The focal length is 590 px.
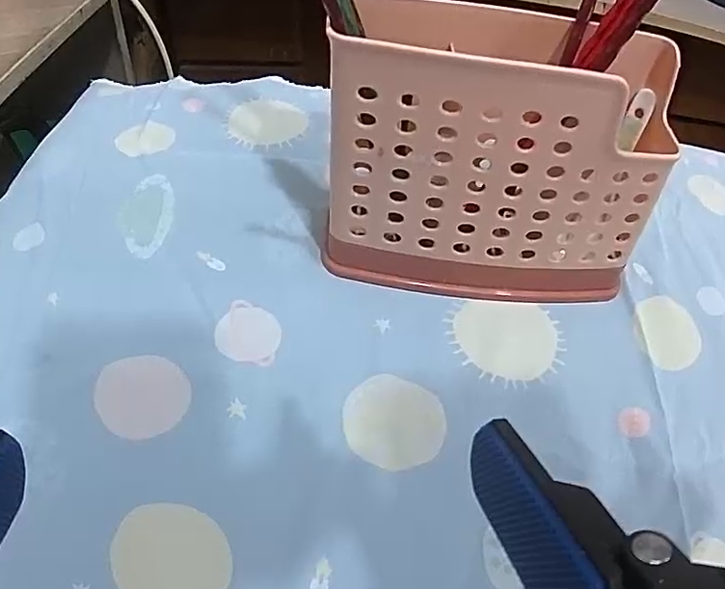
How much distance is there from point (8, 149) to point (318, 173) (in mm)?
447

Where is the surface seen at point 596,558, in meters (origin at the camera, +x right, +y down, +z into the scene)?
(0.034, 0.037, 0.073)

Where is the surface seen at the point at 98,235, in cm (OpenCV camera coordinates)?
(-16.1, -3.6, 33.8)

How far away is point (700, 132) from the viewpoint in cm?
85.2

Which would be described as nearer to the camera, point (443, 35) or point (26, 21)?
point (443, 35)

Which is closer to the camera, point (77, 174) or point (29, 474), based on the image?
point (29, 474)

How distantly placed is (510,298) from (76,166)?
0.307 metres

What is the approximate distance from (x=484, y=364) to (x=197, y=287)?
0.161m

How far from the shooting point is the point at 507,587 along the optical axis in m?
0.230

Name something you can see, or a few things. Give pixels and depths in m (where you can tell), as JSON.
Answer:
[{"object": "pink perforated utensil holder", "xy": [495, 174], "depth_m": 0.279}, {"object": "pale spoon handle", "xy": [634, 117]}, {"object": "blue patterned tablecloth", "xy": [292, 502], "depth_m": 0.248}]

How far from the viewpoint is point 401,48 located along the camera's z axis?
0.233 metres

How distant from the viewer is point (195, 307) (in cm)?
31.0

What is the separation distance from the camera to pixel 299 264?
0.340 m

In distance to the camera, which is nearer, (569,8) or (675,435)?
(675,435)

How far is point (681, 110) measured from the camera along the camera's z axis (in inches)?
32.47

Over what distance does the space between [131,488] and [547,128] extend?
0.248m

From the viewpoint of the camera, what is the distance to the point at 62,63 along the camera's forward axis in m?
0.678

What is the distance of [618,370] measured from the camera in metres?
0.309
